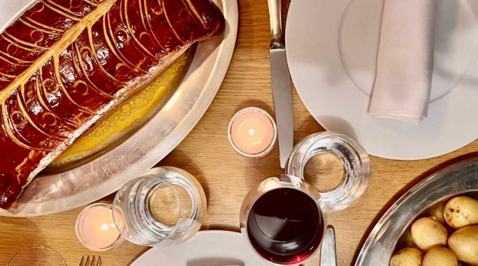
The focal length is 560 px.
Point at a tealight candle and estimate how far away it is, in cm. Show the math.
Location: (252, 132)
Edge pixels: (242, 109), (263, 155)
Size in the image = sqrt((263 - 242)**2 + (155 - 109)**2) = 51 px
Real size ~ 5.4 cm
Depth = focal length * real size / size in the image = 560 * 5.4 / 51 = 59.3 cm
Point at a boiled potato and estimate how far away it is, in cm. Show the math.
Location: (428, 233)
Edge pixels: (411, 227), (446, 239)
Size in the image = sqrt((446 - 411)**2 + (239 - 227)**2) = 37 px
Real size ~ 3.8 cm
Depth = focal length * real size / size in the image = 560 * 3.8 / 37 = 57.5 cm
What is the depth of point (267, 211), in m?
0.541
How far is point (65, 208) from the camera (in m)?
0.606
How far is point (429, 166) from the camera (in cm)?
58.3
